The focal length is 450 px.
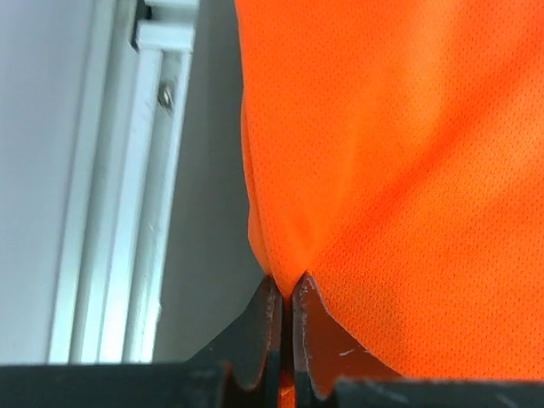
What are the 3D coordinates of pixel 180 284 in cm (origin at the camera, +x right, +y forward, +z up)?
(-3.3, 16.1, -2.9)

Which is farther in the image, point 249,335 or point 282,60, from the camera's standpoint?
point 282,60

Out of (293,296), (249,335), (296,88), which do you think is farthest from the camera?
(296,88)

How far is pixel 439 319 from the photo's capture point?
0.429ft

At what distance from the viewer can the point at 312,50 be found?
0.483 ft

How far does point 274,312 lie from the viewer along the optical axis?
0.107m

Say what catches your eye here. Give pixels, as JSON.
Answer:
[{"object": "white rail", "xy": [160, 184]}]

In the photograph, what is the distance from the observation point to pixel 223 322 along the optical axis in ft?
0.521

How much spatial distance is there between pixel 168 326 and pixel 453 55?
0.134 m

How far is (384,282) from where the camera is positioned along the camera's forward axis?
5.25 inches

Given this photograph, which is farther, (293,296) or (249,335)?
(293,296)

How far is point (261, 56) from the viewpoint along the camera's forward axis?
0.148 m

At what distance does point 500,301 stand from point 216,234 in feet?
0.313

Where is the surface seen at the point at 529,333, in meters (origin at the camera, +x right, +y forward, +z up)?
(0.077, 0.128, -0.039)

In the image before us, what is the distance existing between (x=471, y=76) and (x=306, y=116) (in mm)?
54

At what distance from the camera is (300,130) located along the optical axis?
0.141 m

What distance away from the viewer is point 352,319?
0.133 metres

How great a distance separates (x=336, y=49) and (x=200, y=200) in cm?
6.9
